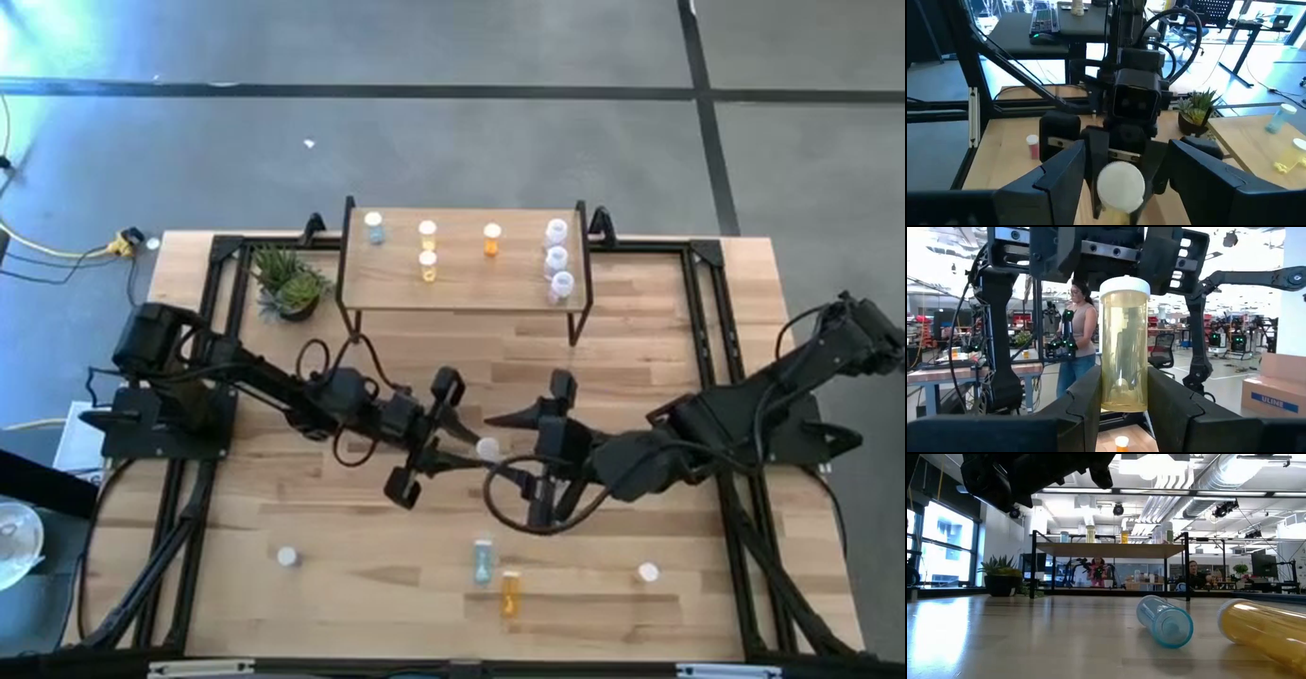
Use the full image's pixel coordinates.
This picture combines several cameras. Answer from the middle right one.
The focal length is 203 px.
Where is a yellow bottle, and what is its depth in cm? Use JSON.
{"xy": [1124, 345], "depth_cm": 10.0}
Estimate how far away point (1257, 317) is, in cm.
476.0
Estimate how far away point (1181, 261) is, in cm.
18.6
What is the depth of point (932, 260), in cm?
424.7
